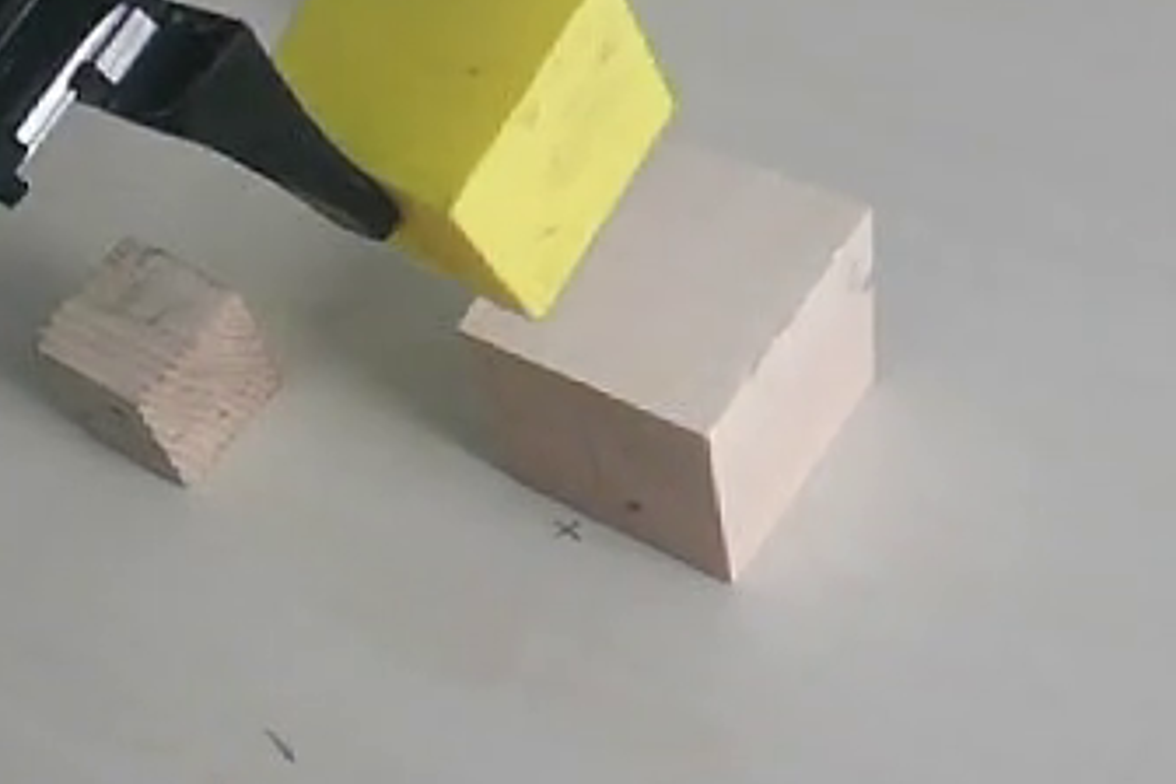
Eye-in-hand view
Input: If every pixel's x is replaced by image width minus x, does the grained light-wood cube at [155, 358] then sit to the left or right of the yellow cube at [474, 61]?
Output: right
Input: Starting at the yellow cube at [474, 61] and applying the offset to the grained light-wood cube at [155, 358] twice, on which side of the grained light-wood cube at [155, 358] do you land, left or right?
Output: left
